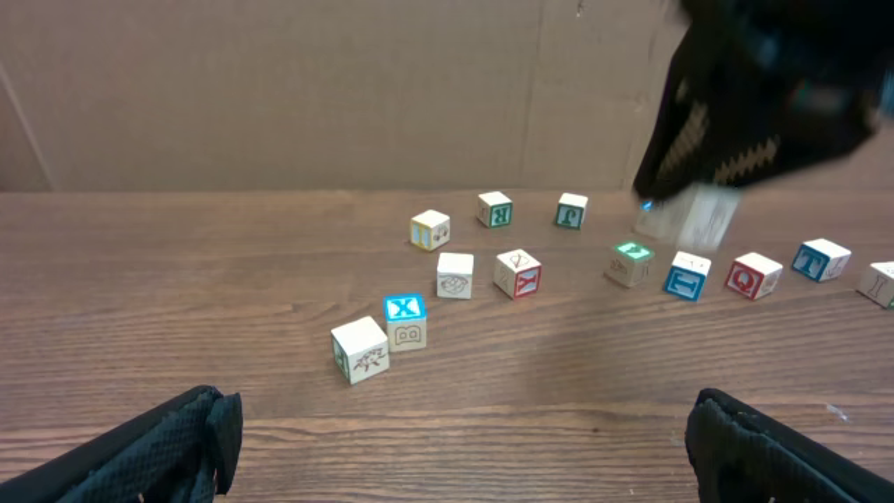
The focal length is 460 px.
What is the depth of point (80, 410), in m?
0.292
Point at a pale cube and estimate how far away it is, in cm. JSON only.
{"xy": [454, 263], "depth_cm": 40.1}
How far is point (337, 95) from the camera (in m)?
0.561
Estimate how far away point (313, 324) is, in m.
0.371
